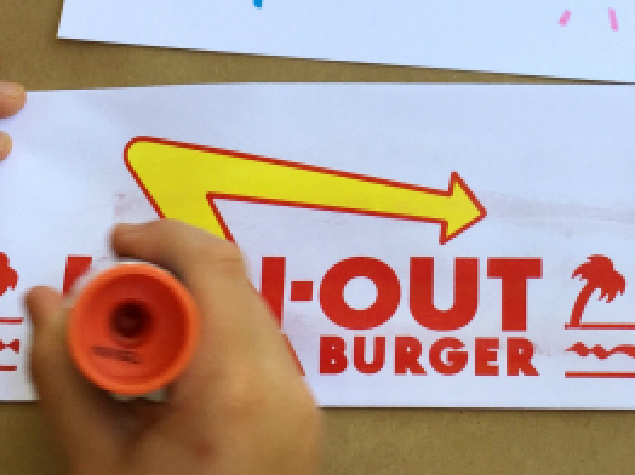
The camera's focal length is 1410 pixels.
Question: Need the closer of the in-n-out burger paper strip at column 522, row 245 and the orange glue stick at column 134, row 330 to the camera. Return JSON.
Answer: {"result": "orange glue stick"}

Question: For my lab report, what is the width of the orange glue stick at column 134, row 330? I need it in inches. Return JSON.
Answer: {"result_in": 1.2}

